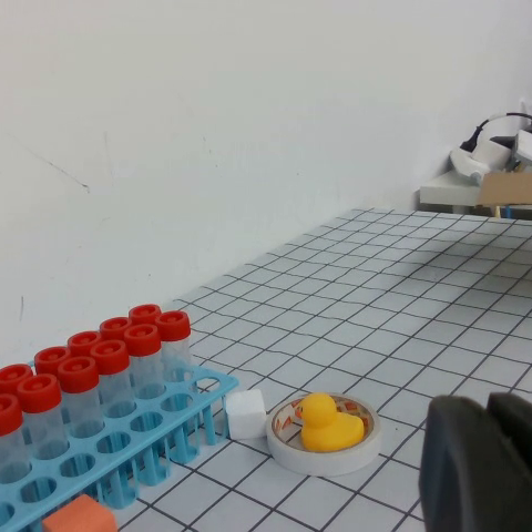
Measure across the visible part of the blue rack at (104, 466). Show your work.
Real size ≈ 5.8 cm
Edges: (91, 437), (128, 504)
Size in the image = sqrt((128 - 91)^2 + (504 - 437)^2) = 77 px
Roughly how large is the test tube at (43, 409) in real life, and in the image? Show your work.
Real size ≈ 6.2 cm
Edges: (34, 376), (56, 456)
Size in the image = sqrt((56 - 34)^2 + (456 - 376)^2) = 83 px
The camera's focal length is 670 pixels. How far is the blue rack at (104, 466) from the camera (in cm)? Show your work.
Depth = focal length * real size / size in the image = 670 * 5.8 / 77 = 50.5 cm
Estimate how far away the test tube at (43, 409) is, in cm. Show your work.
Depth = focal length * real size / size in the image = 670 * 6.2 / 83 = 50.0 cm
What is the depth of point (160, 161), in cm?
85.2
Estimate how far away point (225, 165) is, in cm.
94.6
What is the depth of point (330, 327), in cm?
78.1
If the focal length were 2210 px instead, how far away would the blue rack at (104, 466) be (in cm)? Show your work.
Depth = focal length * real size / size in the image = 2210 * 5.8 / 77 = 166.5 cm
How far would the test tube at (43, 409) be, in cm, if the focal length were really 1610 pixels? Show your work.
Depth = focal length * real size / size in the image = 1610 * 6.2 / 83 = 120.3 cm
